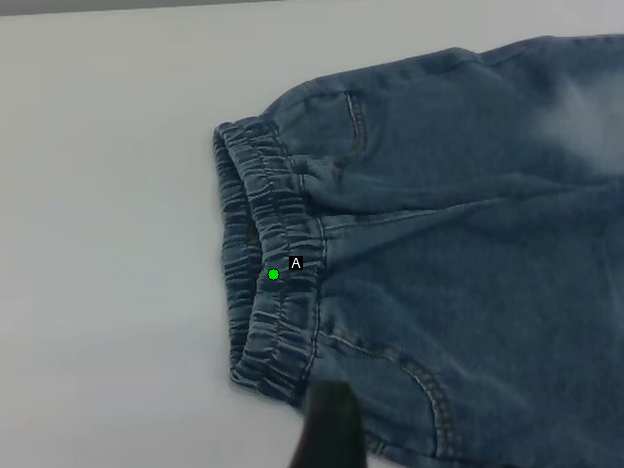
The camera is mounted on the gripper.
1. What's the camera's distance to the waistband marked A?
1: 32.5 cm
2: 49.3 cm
2: 49.3 cm
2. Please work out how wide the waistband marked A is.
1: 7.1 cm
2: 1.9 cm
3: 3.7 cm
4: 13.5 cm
1: 7.1 cm
